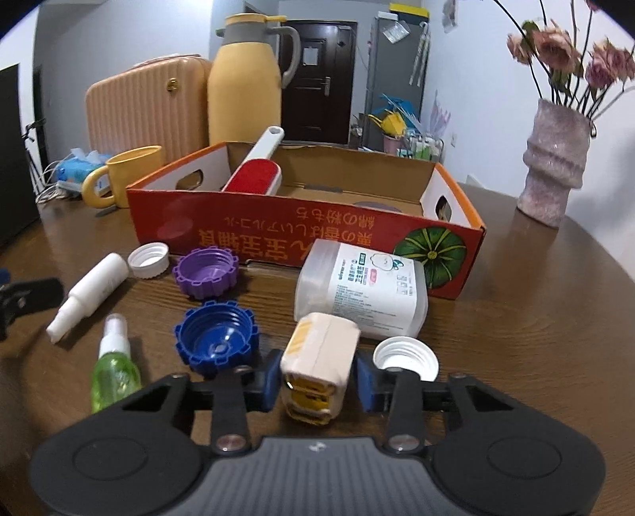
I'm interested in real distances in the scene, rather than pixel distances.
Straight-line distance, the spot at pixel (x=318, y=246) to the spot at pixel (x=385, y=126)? It's about 2660 millimetres.
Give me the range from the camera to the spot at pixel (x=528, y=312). It's roughly 236 millimetres from the lens.
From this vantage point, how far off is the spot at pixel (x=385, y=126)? Roughly 2367 millimetres from the viewpoint.
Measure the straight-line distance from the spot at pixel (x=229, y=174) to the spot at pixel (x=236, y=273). approx 280 millimetres
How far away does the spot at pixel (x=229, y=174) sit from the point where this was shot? I'd estimate 438 millimetres.
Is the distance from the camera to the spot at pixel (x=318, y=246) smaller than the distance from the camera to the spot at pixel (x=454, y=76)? Yes
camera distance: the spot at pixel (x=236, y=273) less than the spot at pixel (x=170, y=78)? Yes
